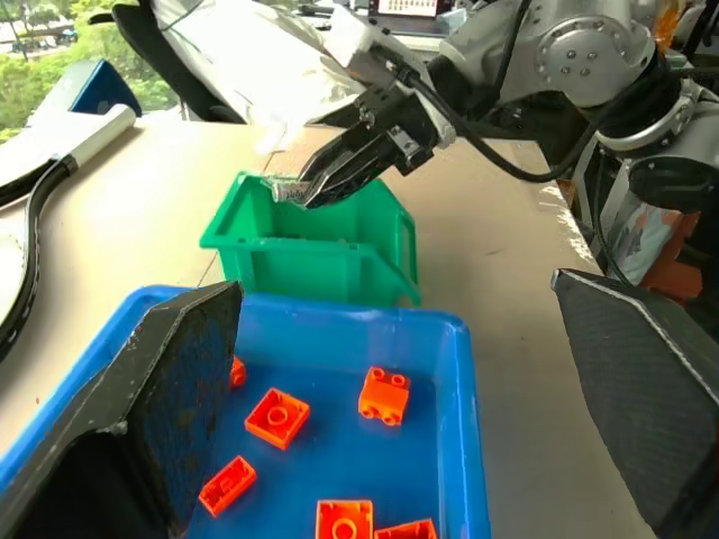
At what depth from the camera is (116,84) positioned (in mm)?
1141

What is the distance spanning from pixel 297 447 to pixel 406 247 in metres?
0.195

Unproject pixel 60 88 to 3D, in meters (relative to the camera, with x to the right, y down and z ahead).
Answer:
(-0.721, -0.437, 1.058)

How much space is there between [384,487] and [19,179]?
0.532 meters

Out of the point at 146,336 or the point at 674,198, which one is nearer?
the point at 146,336

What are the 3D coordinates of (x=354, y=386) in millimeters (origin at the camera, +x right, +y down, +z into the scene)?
(-5, 82, 314)

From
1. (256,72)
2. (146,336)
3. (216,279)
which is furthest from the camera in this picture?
(256,72)

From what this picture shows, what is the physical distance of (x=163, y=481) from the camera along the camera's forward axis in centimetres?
6.3

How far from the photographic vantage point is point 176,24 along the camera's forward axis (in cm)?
95.0

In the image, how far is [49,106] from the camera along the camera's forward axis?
1.001m

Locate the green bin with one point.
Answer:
(314,254)

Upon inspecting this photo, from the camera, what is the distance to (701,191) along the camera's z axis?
0.318 metres

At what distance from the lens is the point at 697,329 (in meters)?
0.065

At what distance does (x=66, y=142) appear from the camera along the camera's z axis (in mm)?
602

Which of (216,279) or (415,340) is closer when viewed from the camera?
(415,340)

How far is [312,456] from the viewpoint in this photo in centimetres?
27.4

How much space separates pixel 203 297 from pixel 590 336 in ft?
0.240

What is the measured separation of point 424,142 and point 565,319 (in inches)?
8.36
